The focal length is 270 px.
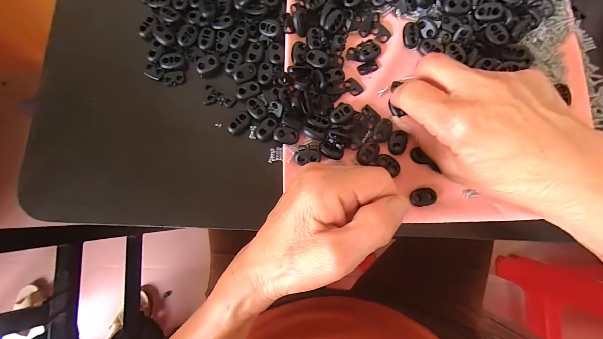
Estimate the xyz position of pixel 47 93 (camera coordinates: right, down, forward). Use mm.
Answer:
(-269, -81, 284)

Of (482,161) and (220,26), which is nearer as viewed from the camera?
(482,161)

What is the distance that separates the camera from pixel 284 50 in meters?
0.240

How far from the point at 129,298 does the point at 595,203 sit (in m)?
0.778

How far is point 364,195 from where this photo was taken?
158mm

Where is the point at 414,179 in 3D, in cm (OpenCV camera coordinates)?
(9.6, 0.9, 22.8)

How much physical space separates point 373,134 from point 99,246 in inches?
33.86

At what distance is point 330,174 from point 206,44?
6.98 inches

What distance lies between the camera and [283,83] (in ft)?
0.763

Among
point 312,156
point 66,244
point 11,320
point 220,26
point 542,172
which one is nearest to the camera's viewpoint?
point 542,172

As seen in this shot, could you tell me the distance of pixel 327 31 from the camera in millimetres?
236

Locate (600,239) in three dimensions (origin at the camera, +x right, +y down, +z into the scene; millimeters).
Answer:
(162, 38, 145)

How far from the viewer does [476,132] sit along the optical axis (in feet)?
0.500

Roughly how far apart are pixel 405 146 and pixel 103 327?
3.382 ft

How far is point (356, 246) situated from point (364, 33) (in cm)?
19.8

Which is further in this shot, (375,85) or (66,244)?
(66,244)

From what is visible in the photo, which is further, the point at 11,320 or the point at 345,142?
the point at 11,320

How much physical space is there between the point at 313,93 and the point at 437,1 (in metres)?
0.140

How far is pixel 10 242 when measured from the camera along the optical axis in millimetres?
327

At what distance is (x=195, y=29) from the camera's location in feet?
0.787

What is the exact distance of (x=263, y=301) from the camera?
6.61 inches

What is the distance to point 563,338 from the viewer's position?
71.4 cm

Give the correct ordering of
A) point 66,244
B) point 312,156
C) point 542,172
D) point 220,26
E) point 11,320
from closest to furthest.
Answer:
point 542,172 → point 312,156 → point 220,26 → point 11,320 → point 66,244
